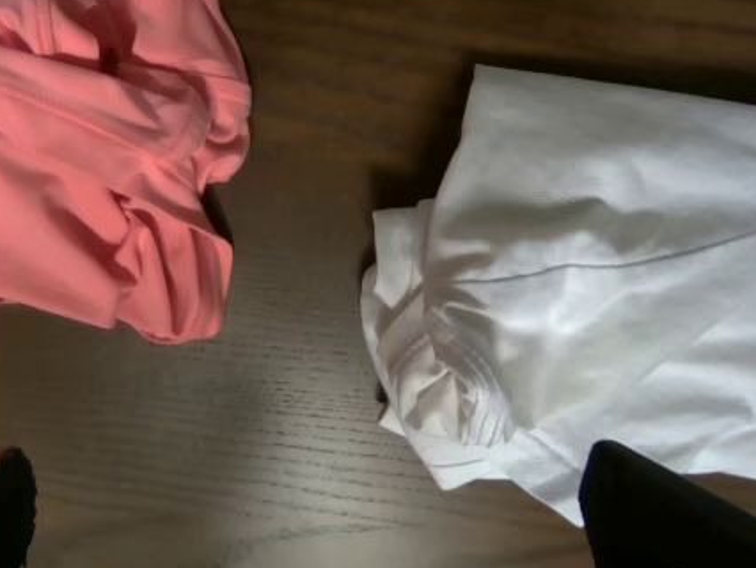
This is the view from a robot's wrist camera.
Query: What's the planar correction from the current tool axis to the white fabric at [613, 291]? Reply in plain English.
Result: You'd move 0.124 metres to the right and 0.034 metres down.
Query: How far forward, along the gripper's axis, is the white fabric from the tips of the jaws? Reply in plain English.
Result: 0.125 metres more.
